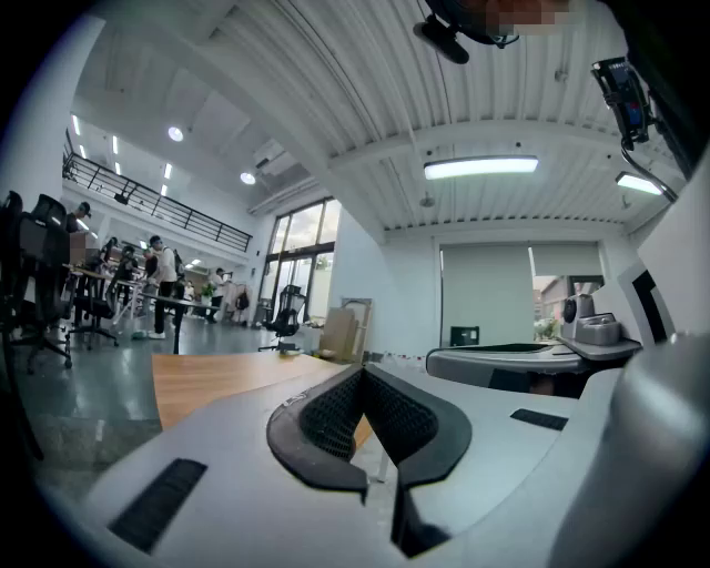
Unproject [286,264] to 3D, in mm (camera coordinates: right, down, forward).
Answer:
(-2310, -557, 5109)

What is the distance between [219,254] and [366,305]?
5.363 m

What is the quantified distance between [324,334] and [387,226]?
2499mm

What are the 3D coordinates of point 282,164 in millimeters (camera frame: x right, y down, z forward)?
(-2282, -3488, 4153)

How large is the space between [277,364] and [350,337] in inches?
84.91

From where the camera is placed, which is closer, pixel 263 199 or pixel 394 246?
pixel 394 246

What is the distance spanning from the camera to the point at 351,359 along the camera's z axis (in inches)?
112.71

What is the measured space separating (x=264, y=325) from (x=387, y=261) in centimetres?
255.5

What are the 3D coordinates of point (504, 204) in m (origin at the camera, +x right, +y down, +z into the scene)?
(2.323, -1.243, 2.064)

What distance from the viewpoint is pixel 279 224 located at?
596.1cm

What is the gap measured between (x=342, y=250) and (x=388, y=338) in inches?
87.18

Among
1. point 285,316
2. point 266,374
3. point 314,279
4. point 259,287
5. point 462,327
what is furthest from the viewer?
point 259,287

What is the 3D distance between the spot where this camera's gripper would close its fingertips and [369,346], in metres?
3.118

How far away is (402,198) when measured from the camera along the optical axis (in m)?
2.400

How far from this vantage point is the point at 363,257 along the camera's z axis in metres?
3.581

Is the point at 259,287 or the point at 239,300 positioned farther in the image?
the point at 259,287

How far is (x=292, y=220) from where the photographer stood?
222.26 inches

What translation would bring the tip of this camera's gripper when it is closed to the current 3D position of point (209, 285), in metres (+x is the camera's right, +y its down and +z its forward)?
(-1.529, -0.016, 1.266)

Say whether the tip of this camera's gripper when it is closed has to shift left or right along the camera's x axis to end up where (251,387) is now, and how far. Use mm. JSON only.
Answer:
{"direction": "left", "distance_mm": 455}

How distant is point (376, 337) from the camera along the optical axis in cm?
300.3

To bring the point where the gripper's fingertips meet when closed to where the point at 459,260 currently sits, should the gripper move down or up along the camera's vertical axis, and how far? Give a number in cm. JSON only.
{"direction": "up", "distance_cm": 46.2}

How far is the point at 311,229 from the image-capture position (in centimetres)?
504.0

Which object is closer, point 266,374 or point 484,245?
point 266,374

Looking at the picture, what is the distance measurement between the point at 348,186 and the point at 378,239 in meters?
1.369

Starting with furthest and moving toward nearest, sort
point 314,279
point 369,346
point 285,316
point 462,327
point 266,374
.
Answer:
1. point 314,279
2. point 369,346
3. point 285,316
4. point 462,327
5. point 266,374

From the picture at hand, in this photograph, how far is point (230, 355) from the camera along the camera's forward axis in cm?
85.7

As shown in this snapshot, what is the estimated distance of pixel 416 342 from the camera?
2.708m
